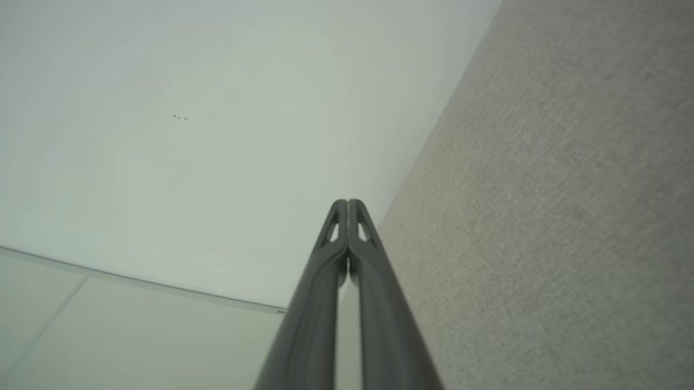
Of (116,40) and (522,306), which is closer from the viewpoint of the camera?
(522,306)

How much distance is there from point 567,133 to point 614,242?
0.075m

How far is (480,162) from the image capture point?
9.78 inches

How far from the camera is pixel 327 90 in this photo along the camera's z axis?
0.562 m

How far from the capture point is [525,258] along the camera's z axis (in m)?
0.175

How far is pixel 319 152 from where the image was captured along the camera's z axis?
2.139 feet

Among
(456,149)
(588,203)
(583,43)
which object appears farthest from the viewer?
(456,149)

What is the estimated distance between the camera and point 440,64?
51.4 centimetres

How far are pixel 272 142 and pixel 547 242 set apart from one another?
591mm

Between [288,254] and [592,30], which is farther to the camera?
[288,254]

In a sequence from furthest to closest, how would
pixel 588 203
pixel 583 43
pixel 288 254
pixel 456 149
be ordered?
pixel 288 254 → pixel 456 149 → pixel 583 43 → pixel 588 203

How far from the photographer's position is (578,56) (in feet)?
0.561

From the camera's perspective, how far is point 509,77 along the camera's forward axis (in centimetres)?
23.7

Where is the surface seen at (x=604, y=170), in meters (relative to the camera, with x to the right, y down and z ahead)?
(0.143, -0.012, 0.140)

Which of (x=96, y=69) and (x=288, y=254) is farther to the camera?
(x=288, y=254)

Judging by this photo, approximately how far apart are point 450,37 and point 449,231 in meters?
0.406

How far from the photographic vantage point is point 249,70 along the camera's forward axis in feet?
1.803

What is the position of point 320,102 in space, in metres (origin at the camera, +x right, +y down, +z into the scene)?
(-0.054, -0.197, 0.579)

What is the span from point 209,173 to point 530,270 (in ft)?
2.437

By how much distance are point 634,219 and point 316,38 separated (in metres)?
0.529

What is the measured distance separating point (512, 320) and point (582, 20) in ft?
0.699

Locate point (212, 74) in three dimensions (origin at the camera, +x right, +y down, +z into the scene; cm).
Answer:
(-28.6, -25.3, 56.1)

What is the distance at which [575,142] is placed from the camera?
16.0 centimetres
